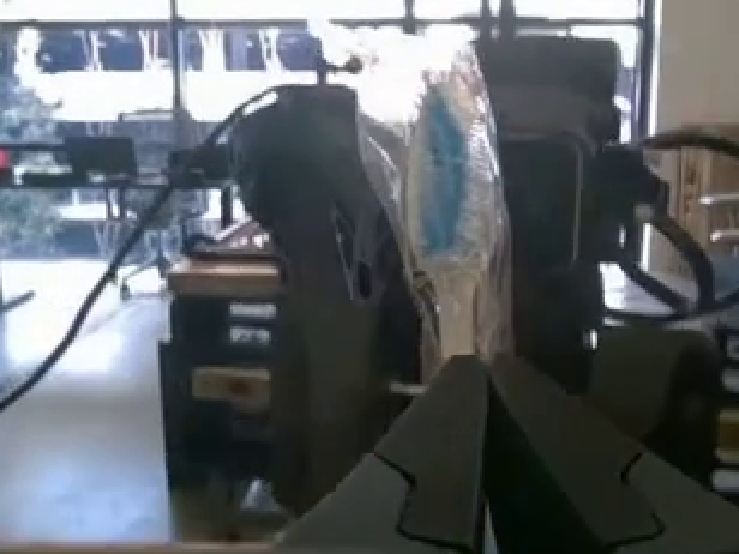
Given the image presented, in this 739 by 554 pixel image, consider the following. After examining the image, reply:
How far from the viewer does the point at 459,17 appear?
393.9 cm

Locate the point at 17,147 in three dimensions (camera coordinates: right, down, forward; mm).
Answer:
(-1814, -676, 4104)

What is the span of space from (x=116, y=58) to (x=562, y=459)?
4.634 metres

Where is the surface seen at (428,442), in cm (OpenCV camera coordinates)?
(0.6, 1.6, 7.7)

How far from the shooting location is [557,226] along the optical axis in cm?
20.7

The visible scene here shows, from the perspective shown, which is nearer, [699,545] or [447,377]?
[699,545]

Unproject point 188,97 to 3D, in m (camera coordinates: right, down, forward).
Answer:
(-0.987, -0.992, 4.293)

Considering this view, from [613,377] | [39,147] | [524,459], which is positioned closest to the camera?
[524,459]

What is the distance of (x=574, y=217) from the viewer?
207 mm

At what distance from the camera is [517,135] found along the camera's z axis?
20.2cm

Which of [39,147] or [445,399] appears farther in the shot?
[39,147]

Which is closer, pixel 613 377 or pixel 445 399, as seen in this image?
pixel 445 399

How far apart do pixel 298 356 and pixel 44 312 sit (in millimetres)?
4491

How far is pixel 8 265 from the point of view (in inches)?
181.34

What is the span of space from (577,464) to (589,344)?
0.137 m

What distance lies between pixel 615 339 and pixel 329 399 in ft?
0.244

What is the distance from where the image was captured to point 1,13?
4.363 metres

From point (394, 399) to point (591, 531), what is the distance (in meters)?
0.136

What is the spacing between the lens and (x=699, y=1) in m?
3.589

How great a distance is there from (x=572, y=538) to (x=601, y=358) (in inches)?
5.38

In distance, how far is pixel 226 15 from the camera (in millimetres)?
4176

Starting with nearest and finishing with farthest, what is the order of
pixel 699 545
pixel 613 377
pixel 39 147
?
pixel 699 545 < pixel 613 377 < pixel 39 147

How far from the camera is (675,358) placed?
18.9 centimetres
